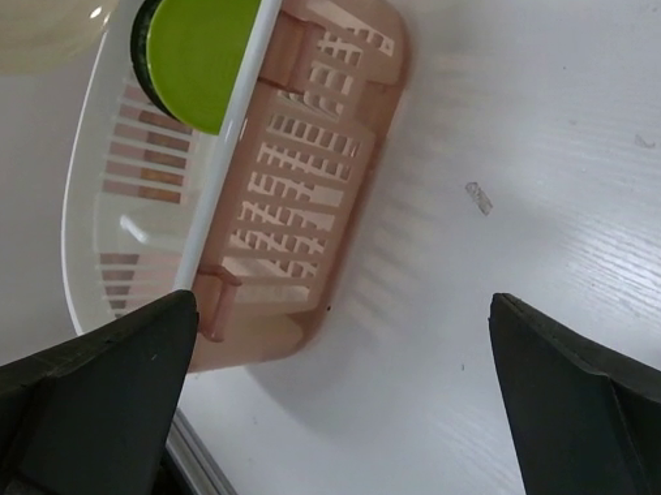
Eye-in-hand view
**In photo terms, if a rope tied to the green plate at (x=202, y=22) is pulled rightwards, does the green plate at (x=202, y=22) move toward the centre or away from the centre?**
Toward the centre

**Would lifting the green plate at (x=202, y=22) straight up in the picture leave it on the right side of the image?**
No

